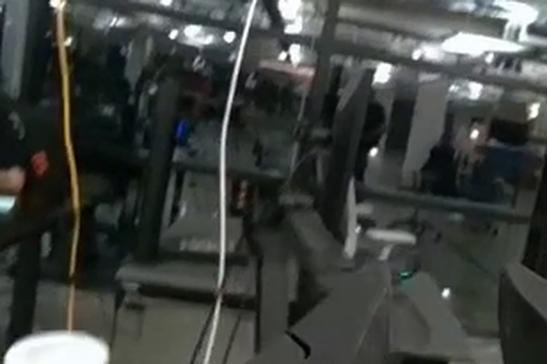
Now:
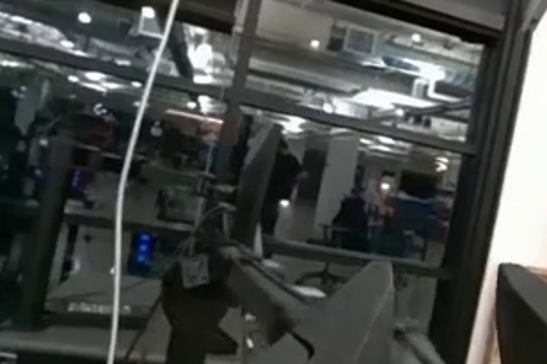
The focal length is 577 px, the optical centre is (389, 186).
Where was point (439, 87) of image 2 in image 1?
[531, 30]
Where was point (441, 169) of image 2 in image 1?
[533, 116]
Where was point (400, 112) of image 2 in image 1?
[490, 58]
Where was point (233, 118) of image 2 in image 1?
[324, 67]
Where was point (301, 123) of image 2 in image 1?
[390, 70]
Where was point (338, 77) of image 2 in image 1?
[427, 22]
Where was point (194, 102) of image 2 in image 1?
[285, 53]
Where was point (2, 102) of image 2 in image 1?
[112, 60]
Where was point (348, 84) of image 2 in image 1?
[438, 29]
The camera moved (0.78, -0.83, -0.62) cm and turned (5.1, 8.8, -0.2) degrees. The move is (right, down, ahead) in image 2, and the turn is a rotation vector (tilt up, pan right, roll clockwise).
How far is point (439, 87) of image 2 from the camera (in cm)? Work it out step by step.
In image 1: (531, 30)
Lens distortion: small
Without the rotation = (531, 30) rotated by (-5.1, -8.8, 0.2) degrees = (438, 88)
Shift in x = 438 - 439 = -1 px, too small to triangulate
Depth: about 381.3 cm
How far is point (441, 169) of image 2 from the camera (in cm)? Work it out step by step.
In image 1: (533, 116)
Lens distortion: small
Without the rotation = (533, 116) rotated by (-5.1, -8.8, 0.2) degrees = (441, 169)
Shift in x = 441 - 441 = 0 px, too small to triangulate
Depth: about 389.3 cm
